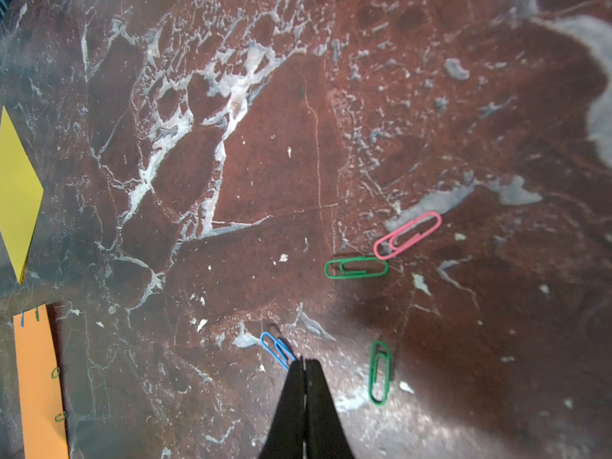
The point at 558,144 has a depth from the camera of 8.2 centimeters.
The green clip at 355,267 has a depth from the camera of 11.6 centimeters.
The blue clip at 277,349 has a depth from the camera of 13.7 centimeters.
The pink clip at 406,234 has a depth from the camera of 10.5 centimeters.
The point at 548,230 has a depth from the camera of 8.4 centimeters.
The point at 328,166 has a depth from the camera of 12.2 centimeters.
